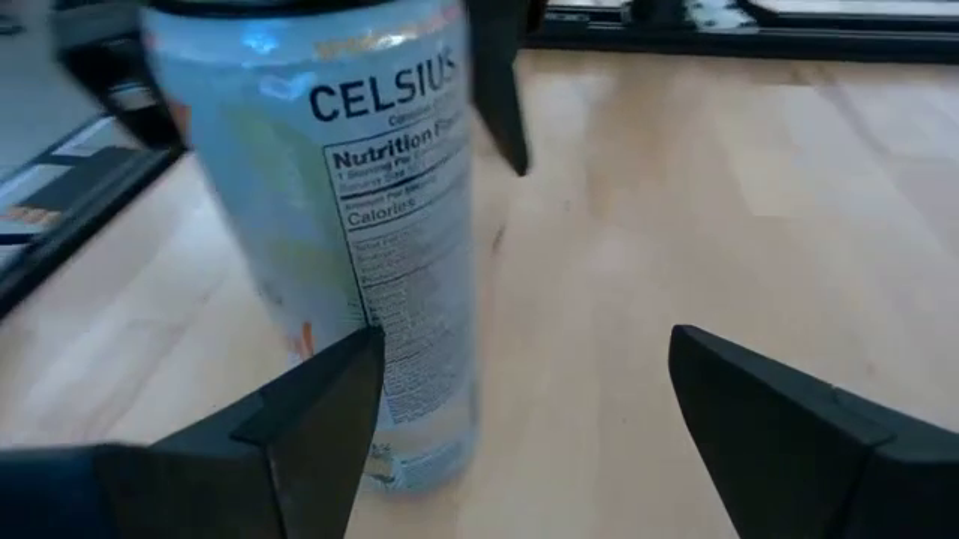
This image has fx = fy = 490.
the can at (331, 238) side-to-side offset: left by 4.0 centimetres
